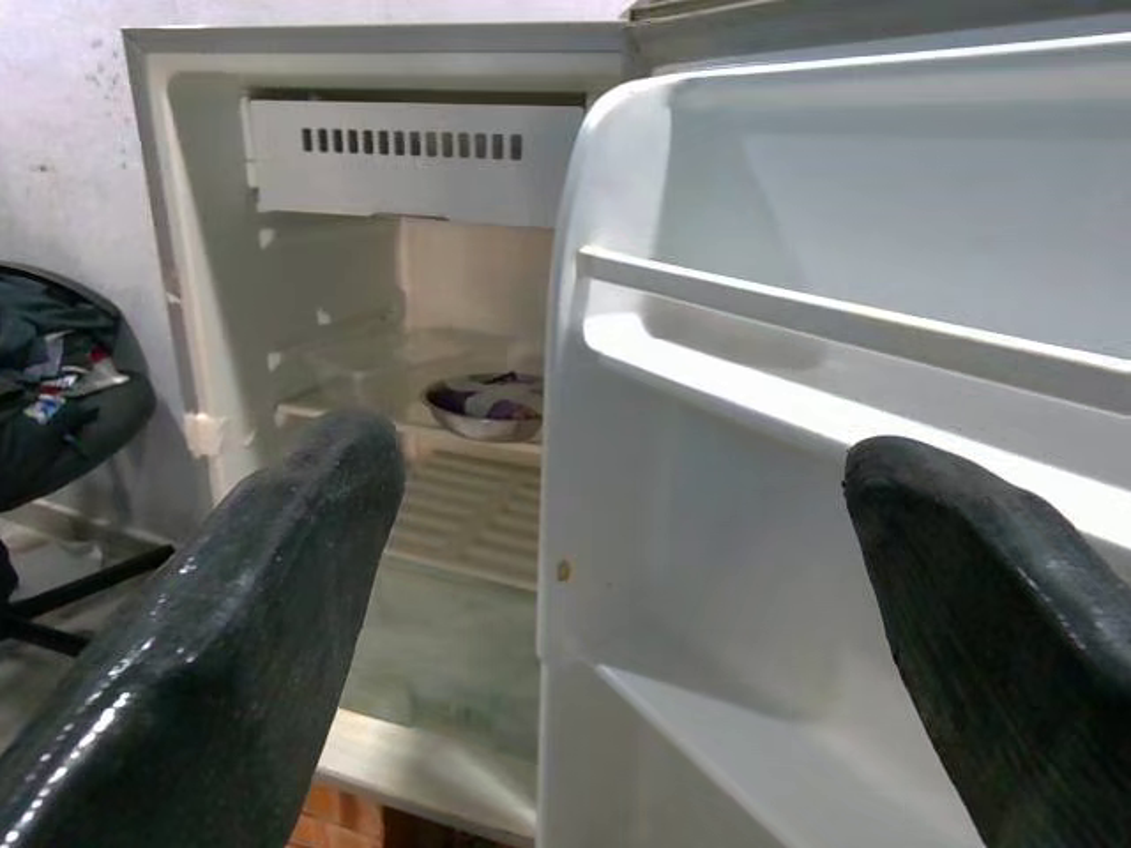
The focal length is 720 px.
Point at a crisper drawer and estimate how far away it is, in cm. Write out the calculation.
Position in the image: (485, 163)
Opposite edges: (410, 213), (415, 102)
Apparent size = sqrt((415 - 410)^2 + (213 - 102)^2) = 111 px
Real size: about 9.2 cm
Distance from the camera = focal length * real size / apparent size = 720 * 9.2 / 111 = 59.7 cm
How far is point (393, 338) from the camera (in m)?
0.926
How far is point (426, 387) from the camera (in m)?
0.752
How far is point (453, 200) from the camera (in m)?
0.627
